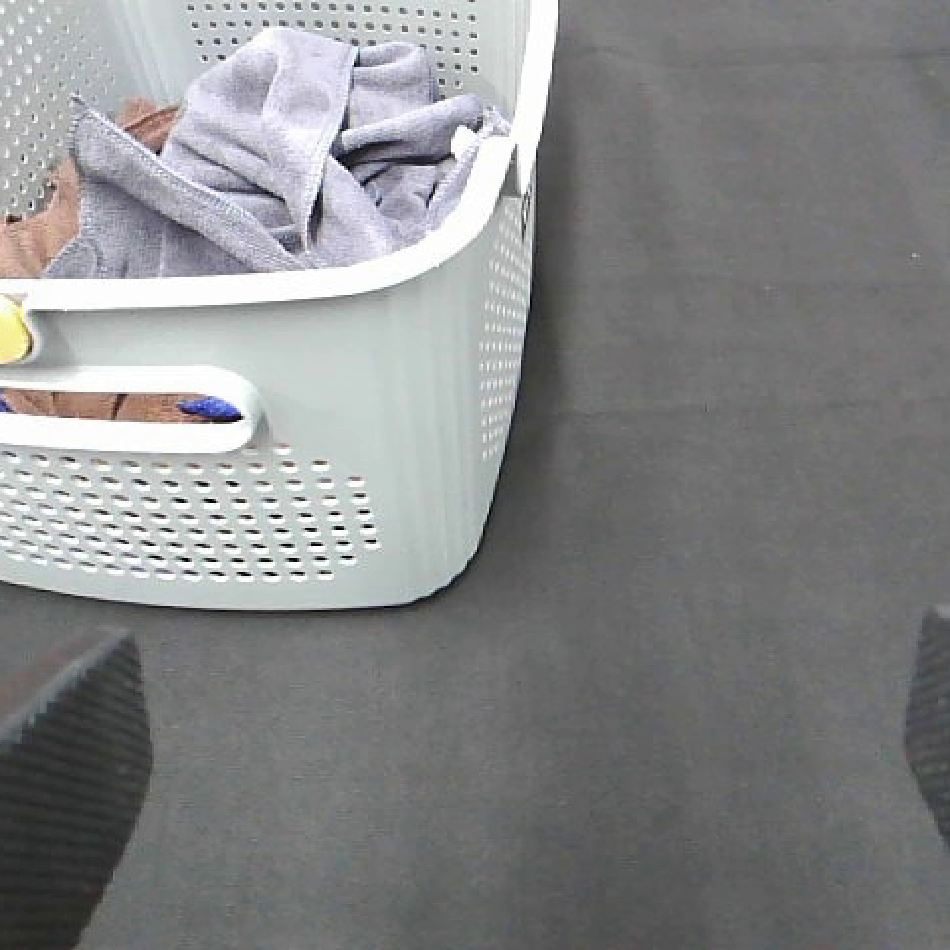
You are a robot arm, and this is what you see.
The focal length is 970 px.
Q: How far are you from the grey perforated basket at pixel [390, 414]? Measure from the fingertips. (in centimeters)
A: about 19.0 cm
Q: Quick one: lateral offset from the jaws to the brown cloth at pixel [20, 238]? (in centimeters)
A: left by 22.5 cm
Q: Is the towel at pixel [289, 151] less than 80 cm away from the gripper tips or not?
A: yes
